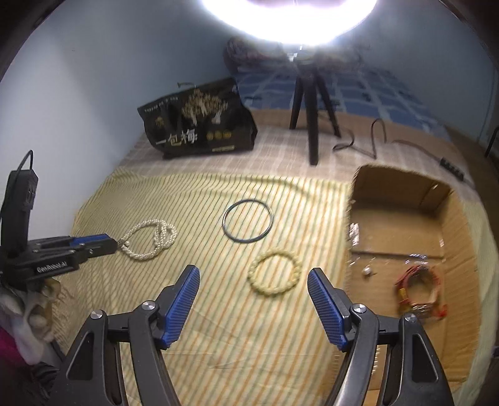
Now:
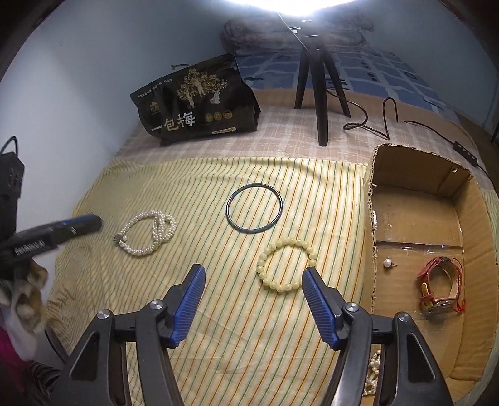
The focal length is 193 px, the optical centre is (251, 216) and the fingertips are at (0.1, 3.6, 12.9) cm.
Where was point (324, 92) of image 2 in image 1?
[315, 116]
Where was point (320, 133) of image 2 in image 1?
[311, 153]
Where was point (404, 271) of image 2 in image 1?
[383, 278]
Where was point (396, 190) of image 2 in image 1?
[378, 205]
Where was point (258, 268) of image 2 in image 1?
[249, 273]
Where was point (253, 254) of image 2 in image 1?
[245, 261]
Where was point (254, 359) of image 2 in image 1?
[244, 355]
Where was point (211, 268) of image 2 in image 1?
[207, 273]
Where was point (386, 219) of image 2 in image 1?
[367, 232]
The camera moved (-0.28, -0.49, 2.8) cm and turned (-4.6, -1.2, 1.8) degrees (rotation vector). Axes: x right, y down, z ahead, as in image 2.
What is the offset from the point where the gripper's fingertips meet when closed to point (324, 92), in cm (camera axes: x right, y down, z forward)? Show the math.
Same point in image 1: (315, 116)
Lens distortion: too large to triangulate
Estimated depth ≈ 22.6 cm
Right of the camera ≈ 10.9 cm
Down from the camera ≈ -18.4 cm
Offset = (right, down, depth) − fingertips = (10.9, -18.4, 22.6) − (0.1, 3.6, 12.9) = (10.8, -22.0, 9.7) cm
If I closed now, would that point be between the fingertips? no
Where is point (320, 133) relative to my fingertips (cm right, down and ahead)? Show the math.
Same point in image 1: (311, 153)
Lens distortion: too large to triangulate
Estimated depth ≈ 27.0 cm
Right of the camera ≈ 11.0 cm
Down from the camera ≈ -13.2 cm
Offset = (right, down, depth) − fingertips = (11.0, -13.2, 27.0) − (0.1, 3.6, 12.9) = (10.9, -16.8, 14.1) cm
If I closed now, would that point be between the fingertips? no
